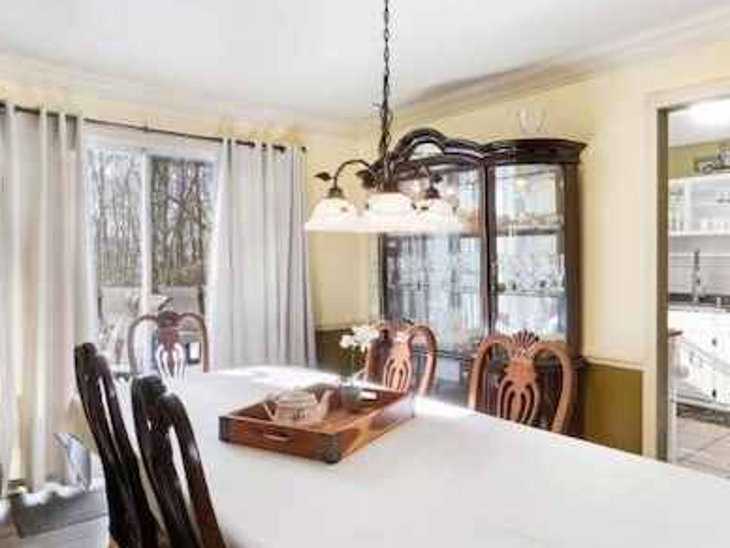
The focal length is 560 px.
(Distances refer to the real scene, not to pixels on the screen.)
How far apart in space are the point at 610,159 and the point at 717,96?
57 centimetres

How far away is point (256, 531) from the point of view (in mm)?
1185

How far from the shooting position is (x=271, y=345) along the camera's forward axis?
4037 mm

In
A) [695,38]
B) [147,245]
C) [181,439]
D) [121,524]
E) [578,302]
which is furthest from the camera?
[147,245]

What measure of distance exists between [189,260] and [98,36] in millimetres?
1566

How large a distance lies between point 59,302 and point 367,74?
88.1 inches

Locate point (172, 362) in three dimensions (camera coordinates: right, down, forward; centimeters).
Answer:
(-109, 50, 318)

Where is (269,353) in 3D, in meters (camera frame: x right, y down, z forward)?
(-0.68, 0.56, 4.04)

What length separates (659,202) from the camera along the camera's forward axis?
280 cm

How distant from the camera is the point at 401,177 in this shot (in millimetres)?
3865

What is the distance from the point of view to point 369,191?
2.13 metres

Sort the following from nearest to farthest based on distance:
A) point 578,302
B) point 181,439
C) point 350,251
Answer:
point 181,439 → point 578,302 → point 350,251

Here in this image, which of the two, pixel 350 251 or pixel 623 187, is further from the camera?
pixel 350 251

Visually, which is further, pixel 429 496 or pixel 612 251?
pixel 612 251

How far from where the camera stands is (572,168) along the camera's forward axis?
10.1 feet

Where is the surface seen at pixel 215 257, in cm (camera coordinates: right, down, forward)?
(-103, -12, 384)

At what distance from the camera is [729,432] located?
432cm

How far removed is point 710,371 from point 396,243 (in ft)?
10.5

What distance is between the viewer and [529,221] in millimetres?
3276

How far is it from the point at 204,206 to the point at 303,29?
5.40 ft

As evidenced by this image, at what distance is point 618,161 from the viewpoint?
2.96m

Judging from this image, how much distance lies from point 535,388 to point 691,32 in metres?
1.85
